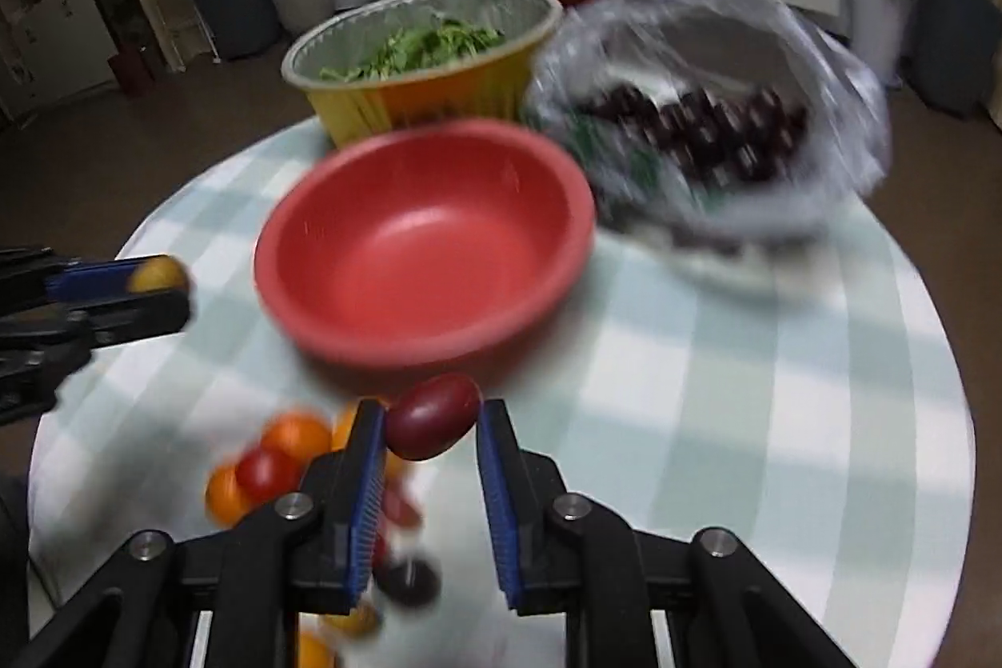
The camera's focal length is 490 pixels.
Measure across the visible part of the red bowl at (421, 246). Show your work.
Actual span ≈ 18.9 cm
Opposite edges: (254, 275), (593, 218)
Span in the image = √((593 - 254)² + (275 - 218)²) = 344 px
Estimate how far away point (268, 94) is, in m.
1.859
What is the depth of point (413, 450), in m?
0.118
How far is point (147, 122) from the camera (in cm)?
207.9
